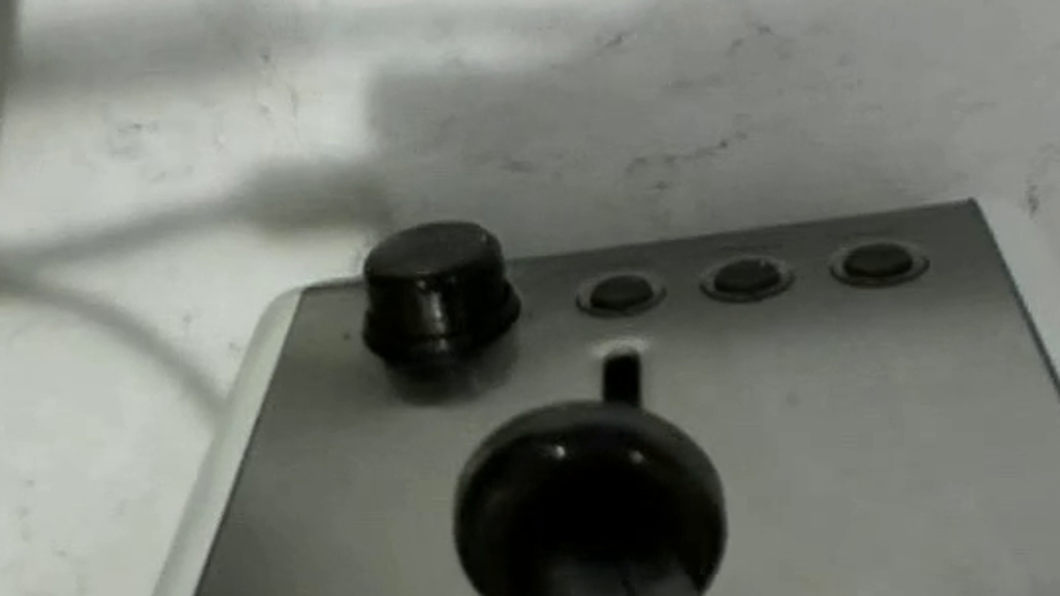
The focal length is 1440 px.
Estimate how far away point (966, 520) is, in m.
0.196
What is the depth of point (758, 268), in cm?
25.8
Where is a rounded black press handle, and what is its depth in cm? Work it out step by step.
Pixel: (588, 480)
Edges: (456, 532), (718, 477)
Apparent span = √((718 − 456)² + (532 − 477)²) = 268 px
Physical span ≈ 3.0 cm
Depth = focal length × physical span ÷ apparent span = 1440 × 3.0 ÷ 268 = 16.1 cm
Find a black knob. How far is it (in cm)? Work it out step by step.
Pixel: (441, 294)
Edges: (366, 297), (516, 297)
Apparent span = 516 − 366 = 150 px
Physical span ≈ 2.7 cm
Depth = focal length × physical span ÷ apparent span = 1440 × 2.7 ÷ 150 = 25.9 cm
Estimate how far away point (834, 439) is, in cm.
21.7
